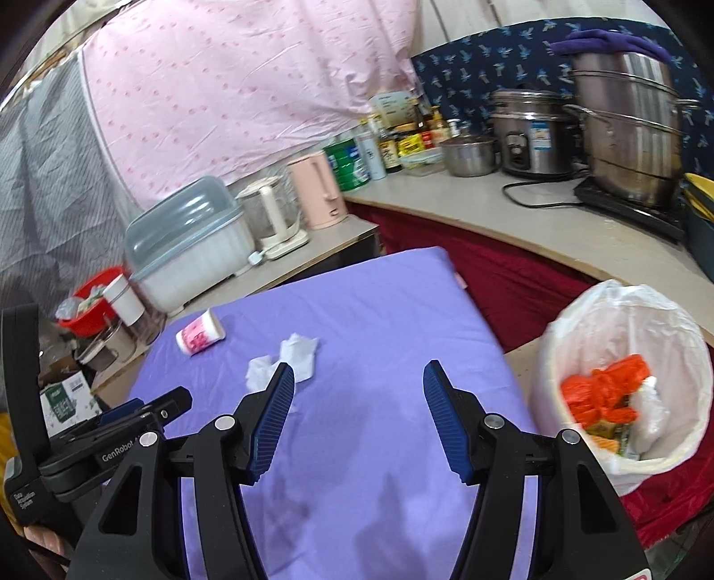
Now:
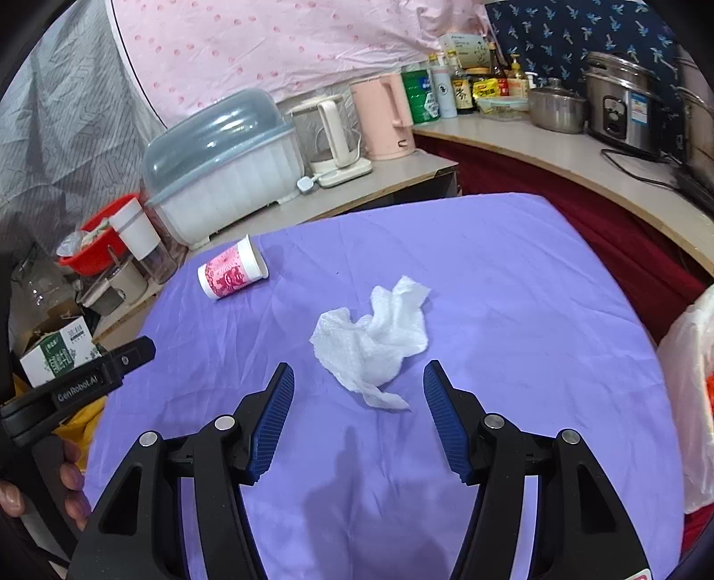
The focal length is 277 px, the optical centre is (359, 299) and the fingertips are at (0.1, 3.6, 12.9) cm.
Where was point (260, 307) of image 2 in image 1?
[219, 359]
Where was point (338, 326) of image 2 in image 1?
[258, 366]
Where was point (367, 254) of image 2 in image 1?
[289, 317]
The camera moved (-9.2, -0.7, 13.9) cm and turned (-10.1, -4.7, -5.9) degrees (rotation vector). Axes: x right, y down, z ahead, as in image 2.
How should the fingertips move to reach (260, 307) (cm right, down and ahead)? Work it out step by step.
Same point in image 1: (219, 359)
Lens distortion: too large to triangulate
Depth ≈ 31.2 cm
Right of the camera ≈ -11.6 cm
Down from the camera ≈ 0.9 cm
From the fingertips = (right, down, depth) − fingertips = (-11.6, 0.9, 31.2) − (0.1, 3.6, 12.9) = (-11.7, -2.7, 18.3) cm
Between the fingers? no
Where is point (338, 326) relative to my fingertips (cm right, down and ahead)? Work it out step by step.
Same point in image 1: (258, 366)
Lens distortion: too large to triangulate
Depth ≈ 22.0 cm
Right of the camera = (x − centre x) × depth ÷ focal length = (338 − 359) × 22.0 ÷ 277 = -1.7 cm
Down from the camera = (y − centre y) × depth ÷ focal length = (326 − 299) × 22.0 ÷ 277 = 2.1 cm
From the fingertips = (right, down, depth) − fingertips = (-1.7, 2.1, 22.0) − (0.1, 3.6, 12.9) = (-1.8, -1.5, 9.1) cm
Between the fingers? no
